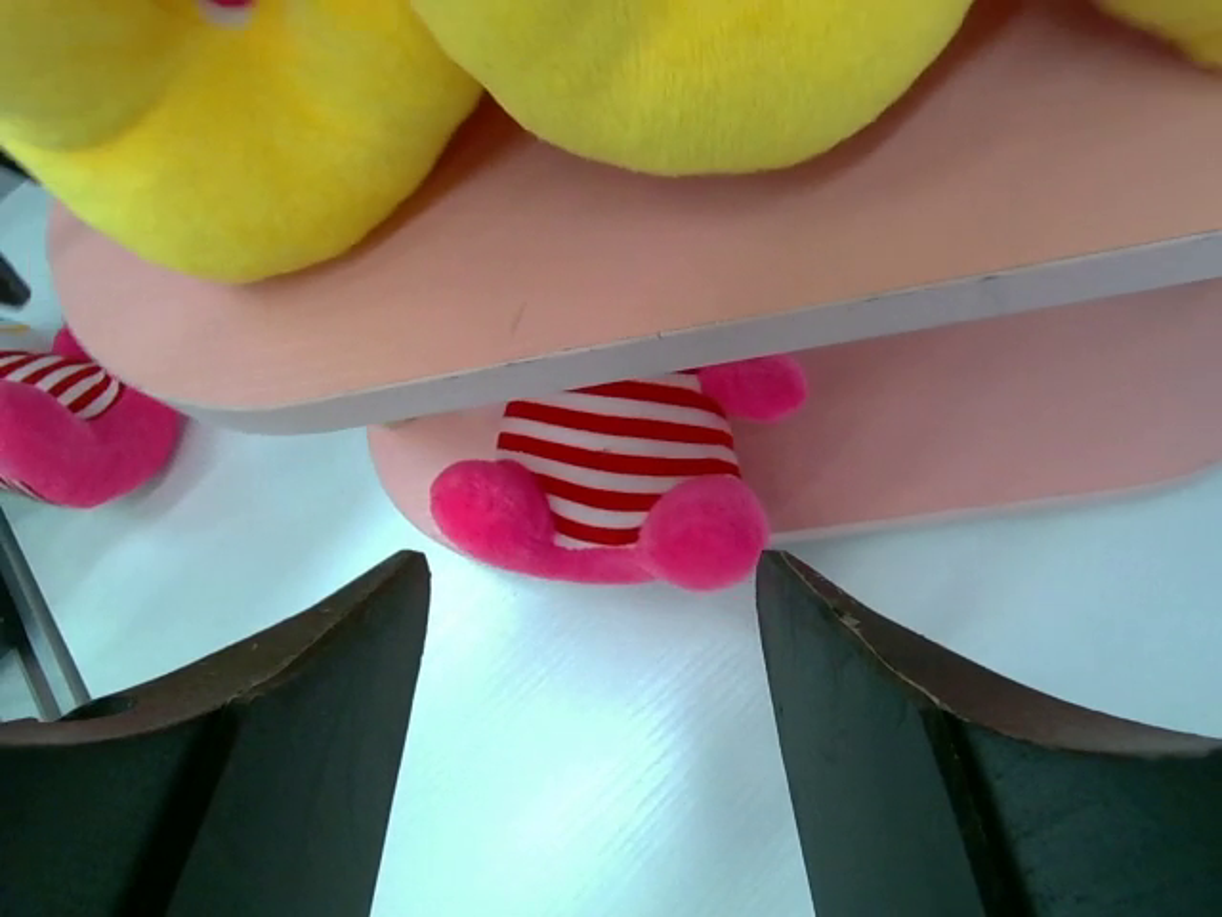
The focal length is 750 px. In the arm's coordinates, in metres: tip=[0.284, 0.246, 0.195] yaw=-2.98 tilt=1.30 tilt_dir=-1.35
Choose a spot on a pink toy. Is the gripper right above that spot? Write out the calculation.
Pink toy: at (613, 486)
Where the gripper would land: (692, 684)
Gap right in the picture: about -0.013 m
Gap up in the picture: about 0.055 m
Picture right, in the arm's axes = (cos(yaw), sin(yaw)) = (cos(-2.98), sin(-2.98)) = (-0.987, -0.161)
Picture up, in the arm's axes = (-sin(yaw), cos(yaw)) = (0.161, -0.987)
Move = gap right * picture right + gap up * picture up = -0.013 * (-0.987, -0.161) + 0.055 * (0.161, -0.987) = (0.022, -0.052) m
New position = tip + move = (0.284, 0.246) + (0.022, -0.052) = (0.306, 0.194) m
Distance to move = sqrt(0.022^2 + (-0.052)^2) = 0.056 m
Lined up (within 0.02 m)? 0.056 >= 0.02, so no
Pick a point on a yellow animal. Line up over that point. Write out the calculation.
Yellow animal: at (231, 142)
Where the gripper would land: (692, 684)
Gap right in the picture: about -0.054 m
Gap up in the picture: about 0.067 m
Picture right, in the arm's axes = (cos(yaw), sin(yaw)) = (cos(-2.98), sin(-2.98)) = (-0.987, -0.161)
Picture up, in the arm's axes = (-sin(yaw), cos(yaw)) = (0.161, -0.987)
Move = gap right * picture right + gap up * picture up = -0.054 * (-0.987, -0.161) + 0.067 * (0.161, -0.987) = (0.064, -0.057) m
New position = tip + move = (0.284, 0.246) + (0.064, -0.057) = (0.348, 0.189) m
Distance to move = sqrt(0.064^2 + (-0.057)^2) = 0.086 m
Lined up before the move (within 0.02 m)? 0.086 >= 0.02, so no
